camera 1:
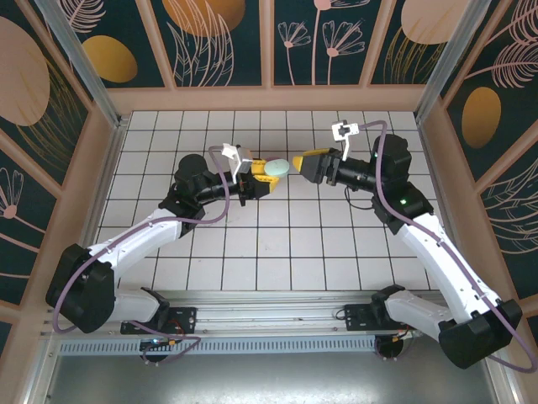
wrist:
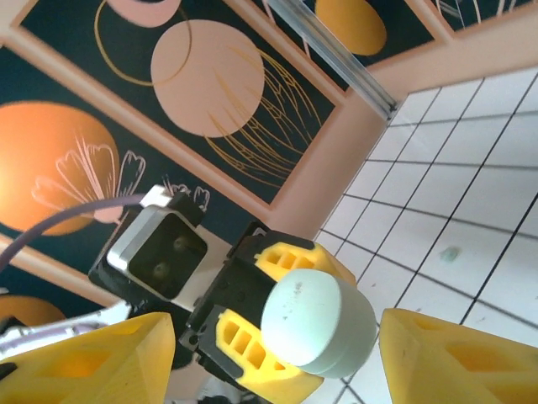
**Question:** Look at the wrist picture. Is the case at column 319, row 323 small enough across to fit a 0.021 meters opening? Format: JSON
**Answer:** {"value": false}

